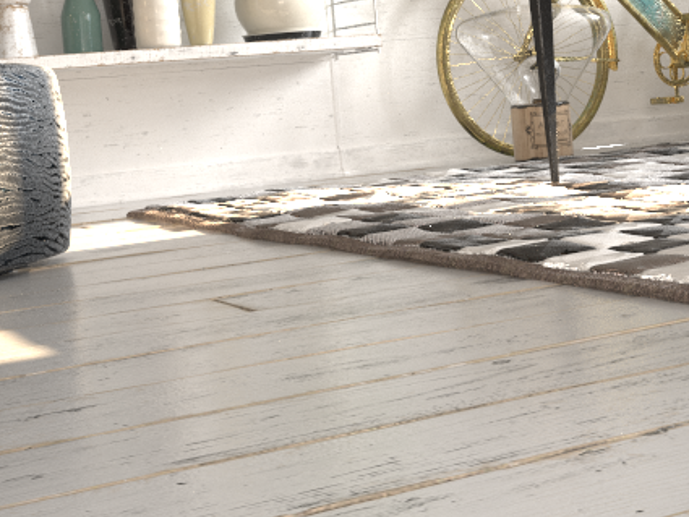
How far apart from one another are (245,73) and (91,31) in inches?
21.1

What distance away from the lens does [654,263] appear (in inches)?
66.7

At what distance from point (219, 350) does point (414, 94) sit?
2.80 meters

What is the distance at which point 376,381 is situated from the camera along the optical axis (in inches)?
50.4

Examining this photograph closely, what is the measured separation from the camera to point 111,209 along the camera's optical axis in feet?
11.8

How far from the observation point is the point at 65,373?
4.80ft

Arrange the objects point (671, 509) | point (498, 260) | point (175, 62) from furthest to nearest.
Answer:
1. point (175, 62)
2. point (498, 260)
3. point (671, 509)

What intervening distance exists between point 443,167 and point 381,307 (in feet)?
8.18

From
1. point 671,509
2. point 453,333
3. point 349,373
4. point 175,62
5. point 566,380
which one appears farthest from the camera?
point 175,62

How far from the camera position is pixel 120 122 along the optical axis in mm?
3847

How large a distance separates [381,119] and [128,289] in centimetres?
222

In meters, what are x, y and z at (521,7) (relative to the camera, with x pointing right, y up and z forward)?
(0.48, 0.67, 3.80)

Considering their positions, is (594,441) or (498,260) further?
(498,260)

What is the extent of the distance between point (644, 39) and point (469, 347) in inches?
133

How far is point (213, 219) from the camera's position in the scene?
2.90 meters

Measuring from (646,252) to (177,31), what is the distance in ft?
6.68

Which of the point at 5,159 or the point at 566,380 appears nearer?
the point at 566,380

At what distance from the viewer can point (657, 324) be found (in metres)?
1.42

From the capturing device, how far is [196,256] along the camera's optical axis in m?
2.38

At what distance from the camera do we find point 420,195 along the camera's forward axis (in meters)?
3.01

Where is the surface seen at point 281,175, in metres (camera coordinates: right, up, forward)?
(-0.18, 0.23, 4.04)

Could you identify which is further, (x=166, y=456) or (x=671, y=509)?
(x=166, y=456)

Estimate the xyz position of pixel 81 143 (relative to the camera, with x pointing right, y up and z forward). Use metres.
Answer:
(-0.69, 0.31, 3.81)
